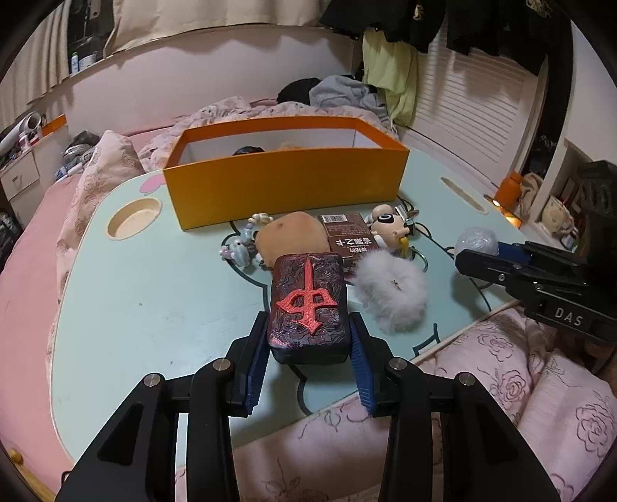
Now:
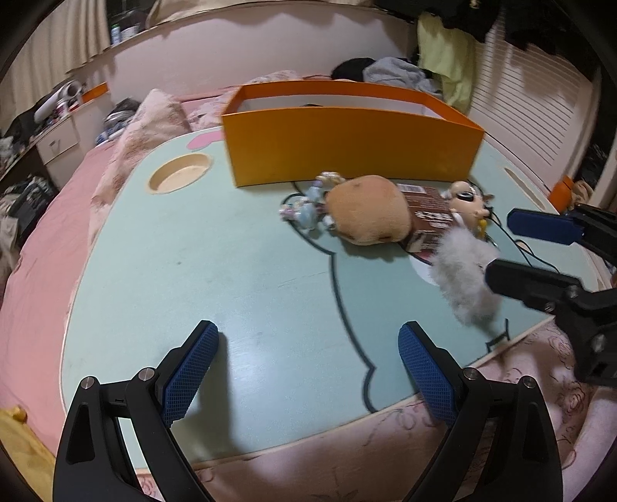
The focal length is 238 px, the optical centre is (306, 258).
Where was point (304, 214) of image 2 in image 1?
[238, 255]
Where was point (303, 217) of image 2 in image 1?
[237, 257]
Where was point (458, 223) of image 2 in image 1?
[377, 244]
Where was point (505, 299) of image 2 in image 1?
[433, 304]
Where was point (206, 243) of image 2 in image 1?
[161, 284]
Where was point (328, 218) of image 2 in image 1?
[259, 255]
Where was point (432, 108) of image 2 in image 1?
[364, 133]
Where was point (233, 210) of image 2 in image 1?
[182, 253]
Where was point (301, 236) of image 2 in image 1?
[238, 273]
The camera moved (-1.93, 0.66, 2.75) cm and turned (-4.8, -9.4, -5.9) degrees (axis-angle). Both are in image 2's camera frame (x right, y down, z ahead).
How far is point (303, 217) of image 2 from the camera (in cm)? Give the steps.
Same point in image 1: (237, 257)
Lens distortion: small
Without the rotation = (237, 257) rotated by (4.8, 9.4, 5.9) degrees = (279, 232)
Shift in x = 279 − 303 = -24 px
Pixels from centre = 279 − 306 = -27 px
Depth = (focal length × move right − pixels from centre × move ahead) / shift = (238 × (-1.93) − (-27) × 2.75) / (-24) = (-459.34 − (-74.25)) / (-24) = -385.09 / (-24) = 16.0 cm
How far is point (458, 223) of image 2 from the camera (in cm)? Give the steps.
Same point in image 1: (377, 244)
Lens distortion: too large to triangulate
Depth by eye ≈ 14.2 cm
